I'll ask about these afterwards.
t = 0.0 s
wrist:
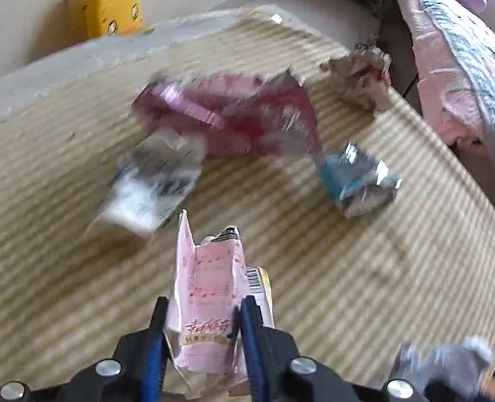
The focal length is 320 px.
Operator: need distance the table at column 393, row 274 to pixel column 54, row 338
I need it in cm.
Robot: 24.6
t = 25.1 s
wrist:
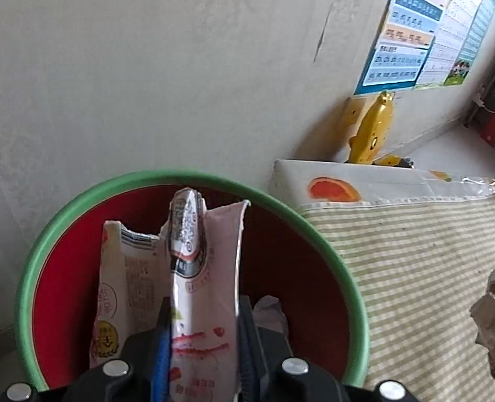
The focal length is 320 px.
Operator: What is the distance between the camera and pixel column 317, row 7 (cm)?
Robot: 43.5
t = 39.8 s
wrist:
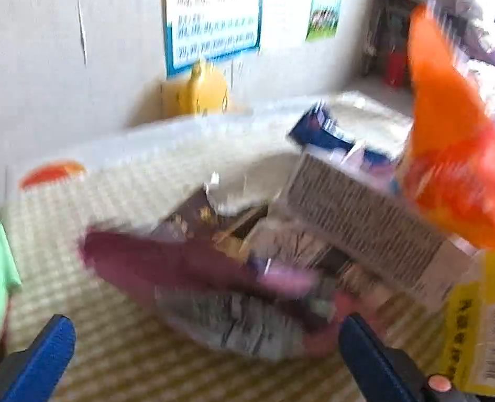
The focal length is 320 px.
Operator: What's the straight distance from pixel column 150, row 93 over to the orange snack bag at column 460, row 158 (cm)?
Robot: 62.6
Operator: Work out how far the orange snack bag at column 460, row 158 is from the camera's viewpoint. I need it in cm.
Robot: 11.7
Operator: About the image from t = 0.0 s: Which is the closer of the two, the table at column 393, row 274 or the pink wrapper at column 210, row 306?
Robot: pink wrapper
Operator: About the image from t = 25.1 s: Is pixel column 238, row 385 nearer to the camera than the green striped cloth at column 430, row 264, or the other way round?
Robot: pixel column 238, row 385
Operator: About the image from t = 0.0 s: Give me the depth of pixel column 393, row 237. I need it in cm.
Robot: 25.6
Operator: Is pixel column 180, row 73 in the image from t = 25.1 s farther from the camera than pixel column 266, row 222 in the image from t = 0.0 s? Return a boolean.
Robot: true
